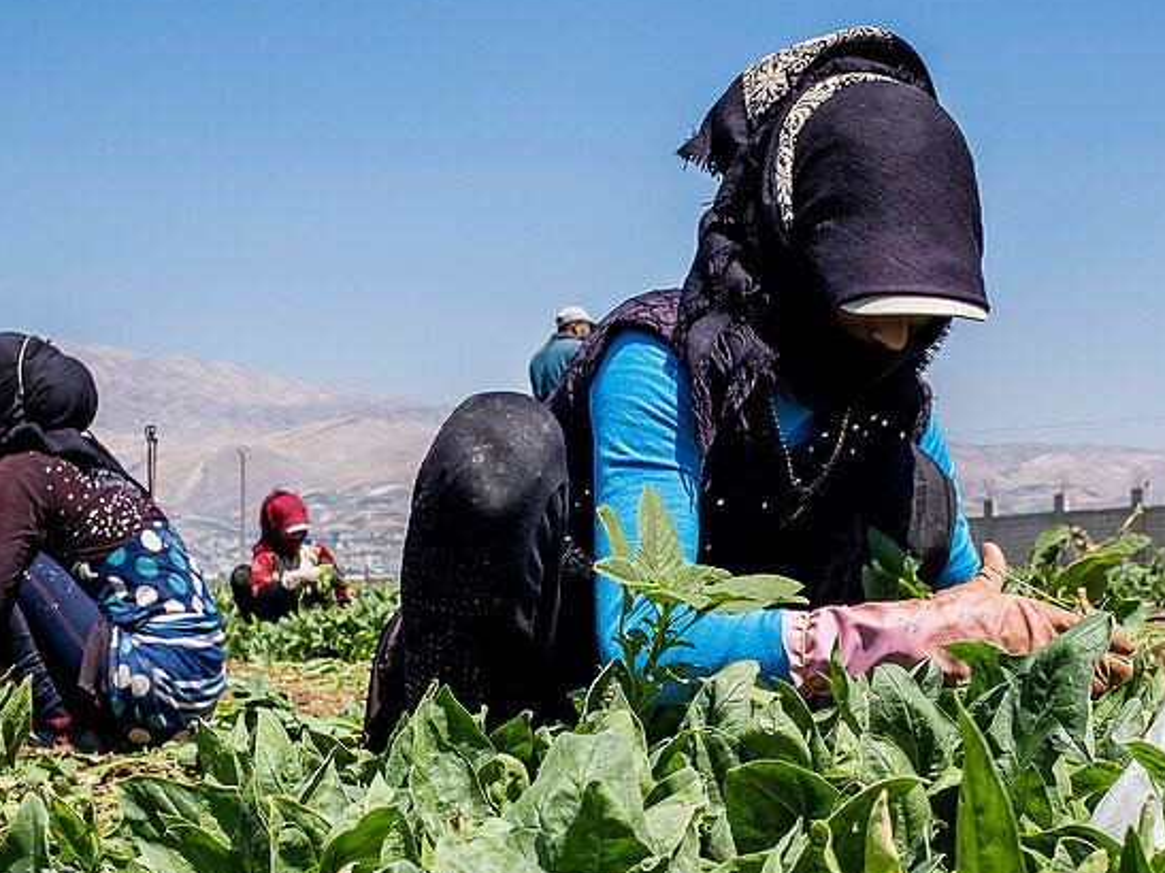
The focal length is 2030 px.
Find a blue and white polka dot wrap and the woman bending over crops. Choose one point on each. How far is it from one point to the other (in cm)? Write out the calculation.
Blue and white polka dot wrap: at (158, 635), depth ≈ 375.5 cm
Woman bending over crops: at (737, 416), depth ≈ 195.0 cm
Gap in the image plane ≈ 97.7 cm
Depth gap = 375.5 - 195.0 = 180.5 cm
Distance = √(gap in the image plane² + depth gap²) = √(97.7² + 180.5²) = 205.2 cm
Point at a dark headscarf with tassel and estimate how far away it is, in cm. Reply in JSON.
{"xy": [776, 322], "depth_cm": 196.8}
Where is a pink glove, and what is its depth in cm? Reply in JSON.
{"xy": [933, 631], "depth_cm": 169.6}
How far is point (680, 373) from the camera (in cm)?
198.6
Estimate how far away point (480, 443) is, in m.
1.89
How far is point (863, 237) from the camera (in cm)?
179.1
